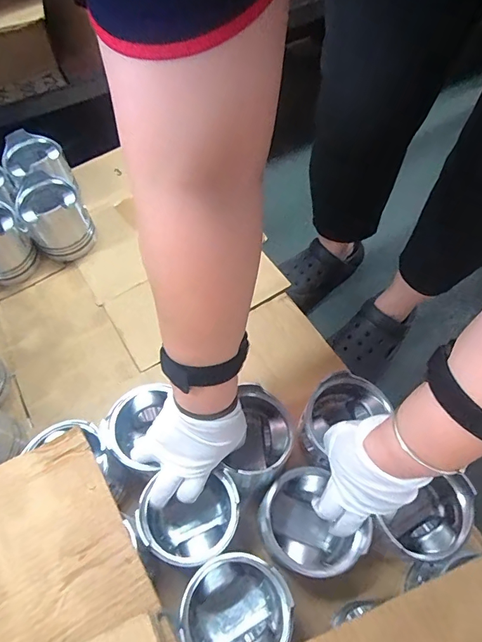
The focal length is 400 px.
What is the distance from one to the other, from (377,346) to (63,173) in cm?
68.0

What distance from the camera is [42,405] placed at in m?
0.579

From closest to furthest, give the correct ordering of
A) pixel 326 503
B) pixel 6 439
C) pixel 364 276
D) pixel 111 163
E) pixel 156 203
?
pixel 156 203 < pixel 326 503 < pixel 6 439 < pixel 111 163 < pixel 364 276

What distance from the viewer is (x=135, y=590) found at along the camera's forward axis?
35.6 centimetres

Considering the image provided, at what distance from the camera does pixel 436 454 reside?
0.314 metres

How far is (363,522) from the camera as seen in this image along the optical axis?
0.402m

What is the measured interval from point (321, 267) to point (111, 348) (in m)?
0.488

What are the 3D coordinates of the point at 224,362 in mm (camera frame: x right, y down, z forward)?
(-15, 36, 343)

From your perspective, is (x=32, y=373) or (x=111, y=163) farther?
(x=111, y=163)

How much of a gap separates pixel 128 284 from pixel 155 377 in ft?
0.575

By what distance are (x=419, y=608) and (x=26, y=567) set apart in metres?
0.361

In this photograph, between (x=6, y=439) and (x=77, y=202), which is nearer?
(x=6, y=439)

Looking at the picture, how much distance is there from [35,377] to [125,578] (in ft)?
1.165

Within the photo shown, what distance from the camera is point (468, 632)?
0.335m

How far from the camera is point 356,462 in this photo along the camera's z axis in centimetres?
36.3

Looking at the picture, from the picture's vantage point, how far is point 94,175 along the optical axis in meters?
0.821

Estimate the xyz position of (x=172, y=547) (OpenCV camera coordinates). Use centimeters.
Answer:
(-7.8, 26.0, 44.4)

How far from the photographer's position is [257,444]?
0.502 meters

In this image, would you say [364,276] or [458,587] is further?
[364,276]

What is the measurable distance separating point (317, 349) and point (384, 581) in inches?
12.04

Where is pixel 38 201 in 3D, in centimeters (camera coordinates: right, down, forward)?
(-35.0, -20.5, 68.9)

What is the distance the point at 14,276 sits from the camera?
0.683 meters

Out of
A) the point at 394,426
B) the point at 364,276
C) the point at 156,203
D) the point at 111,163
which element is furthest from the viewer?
the point at 364,276
